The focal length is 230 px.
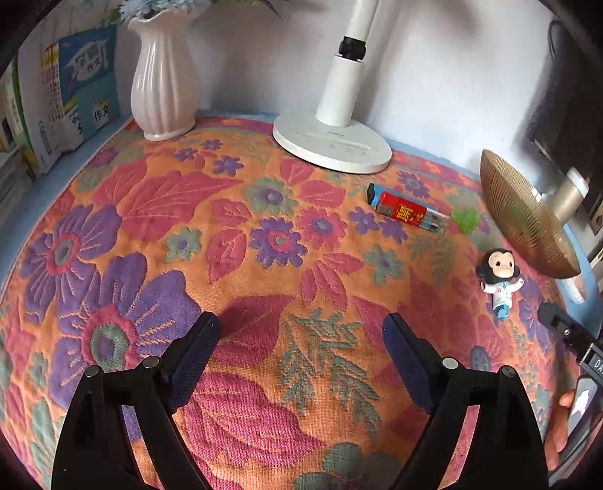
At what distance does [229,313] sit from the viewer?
0.116 m

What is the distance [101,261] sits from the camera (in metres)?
0.111

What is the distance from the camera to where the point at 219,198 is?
0.165 meters

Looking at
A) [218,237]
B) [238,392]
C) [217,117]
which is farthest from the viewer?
[217,117]

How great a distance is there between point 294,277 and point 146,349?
9.5cm

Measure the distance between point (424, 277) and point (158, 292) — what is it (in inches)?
7.06

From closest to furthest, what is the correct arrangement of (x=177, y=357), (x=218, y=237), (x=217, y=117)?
(x=177, y=357), (x=218, y=237), (x=217, y=117)

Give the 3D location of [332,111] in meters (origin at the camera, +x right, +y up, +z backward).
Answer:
(0.042, 0.175, -0.249)

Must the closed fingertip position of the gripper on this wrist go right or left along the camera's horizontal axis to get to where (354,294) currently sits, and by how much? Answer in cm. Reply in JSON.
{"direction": "right", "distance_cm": 3.4}

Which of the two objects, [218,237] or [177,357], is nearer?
[177,357]

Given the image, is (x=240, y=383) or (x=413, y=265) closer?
(x=240, y=383)

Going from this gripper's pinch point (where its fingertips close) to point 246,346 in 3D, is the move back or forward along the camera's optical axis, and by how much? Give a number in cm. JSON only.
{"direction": "back", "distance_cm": 2.4}

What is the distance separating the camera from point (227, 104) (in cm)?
30.9

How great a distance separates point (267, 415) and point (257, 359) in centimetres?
2.9

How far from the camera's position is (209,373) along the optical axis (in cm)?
9.4

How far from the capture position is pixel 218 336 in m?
0.104

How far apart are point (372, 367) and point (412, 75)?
0.394m

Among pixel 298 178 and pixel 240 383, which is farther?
pixel 298 178

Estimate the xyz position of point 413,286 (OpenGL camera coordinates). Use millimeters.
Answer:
(81, -24, -148)

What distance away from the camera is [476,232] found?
21.2 centimetres

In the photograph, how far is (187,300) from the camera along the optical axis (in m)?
0.114

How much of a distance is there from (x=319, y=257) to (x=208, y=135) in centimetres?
18.9

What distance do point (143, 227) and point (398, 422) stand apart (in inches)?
7.84

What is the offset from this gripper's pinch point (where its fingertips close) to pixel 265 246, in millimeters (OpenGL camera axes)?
(-21, 38, -17)

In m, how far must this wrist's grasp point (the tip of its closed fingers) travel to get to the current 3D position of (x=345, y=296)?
0.030

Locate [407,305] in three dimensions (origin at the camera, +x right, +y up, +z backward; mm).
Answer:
(71, -35, -137)

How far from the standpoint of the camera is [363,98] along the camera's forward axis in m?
0.298
